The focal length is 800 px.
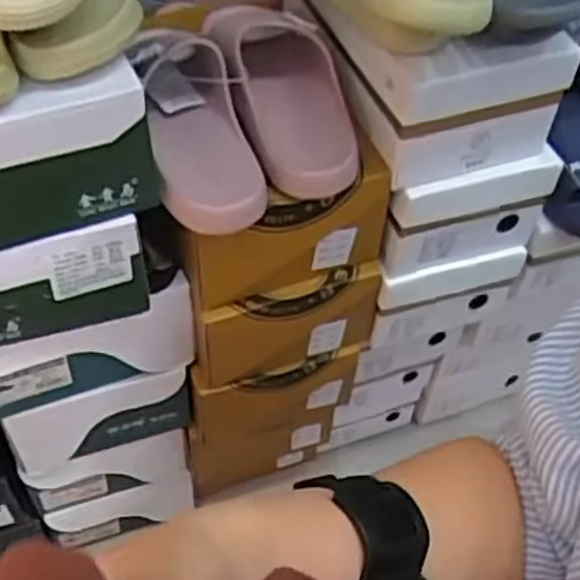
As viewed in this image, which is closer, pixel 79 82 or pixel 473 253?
pixel 79 82

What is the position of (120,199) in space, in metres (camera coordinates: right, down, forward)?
(-0.139, -0.072, 0.668)

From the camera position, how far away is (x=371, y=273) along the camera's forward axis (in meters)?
0.852

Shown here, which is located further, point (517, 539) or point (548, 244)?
point (548, 244)

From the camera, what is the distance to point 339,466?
1235mm

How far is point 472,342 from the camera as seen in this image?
108.5 centimetres

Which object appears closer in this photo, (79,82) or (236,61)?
(79,82)

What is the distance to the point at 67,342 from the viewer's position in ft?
2.519

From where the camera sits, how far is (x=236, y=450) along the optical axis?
1.029 metres

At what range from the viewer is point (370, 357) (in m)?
1.023

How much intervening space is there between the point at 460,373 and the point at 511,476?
0.841 m

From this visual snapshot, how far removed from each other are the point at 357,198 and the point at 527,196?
194 mm

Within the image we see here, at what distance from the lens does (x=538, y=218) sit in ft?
2.864

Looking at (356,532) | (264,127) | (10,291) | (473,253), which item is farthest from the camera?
(473,253)

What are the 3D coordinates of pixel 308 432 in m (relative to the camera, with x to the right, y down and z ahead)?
(0.025, 0.191, 1.056)

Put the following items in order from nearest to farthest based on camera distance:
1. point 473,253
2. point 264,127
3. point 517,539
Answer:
point 517,539
point 264,127
point 473,253

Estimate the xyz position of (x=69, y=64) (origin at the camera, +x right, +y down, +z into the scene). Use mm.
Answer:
(-156, -158, 591)

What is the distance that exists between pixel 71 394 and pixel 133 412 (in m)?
0.088

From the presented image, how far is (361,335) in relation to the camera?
92.4 centimetres

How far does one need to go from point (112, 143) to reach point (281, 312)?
10.76 inches

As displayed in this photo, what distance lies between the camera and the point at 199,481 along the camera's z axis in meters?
1.069

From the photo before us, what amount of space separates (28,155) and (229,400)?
40.1cm

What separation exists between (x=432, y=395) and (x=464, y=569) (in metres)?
0.882
